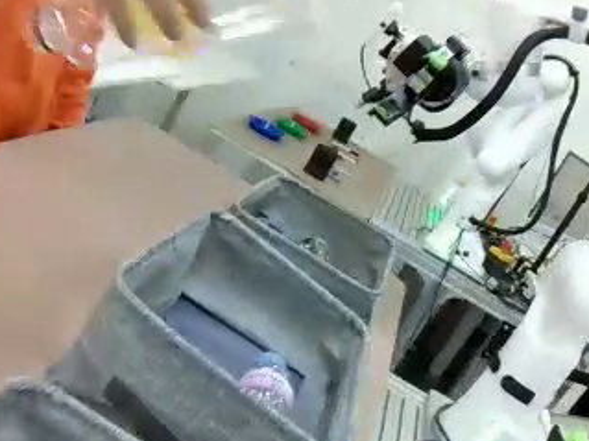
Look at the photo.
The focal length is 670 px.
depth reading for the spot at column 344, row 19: 350.5 centimeters
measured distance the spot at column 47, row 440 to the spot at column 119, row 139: 75.0 centimeters
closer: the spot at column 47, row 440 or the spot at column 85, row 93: the spot at column 47, row 440
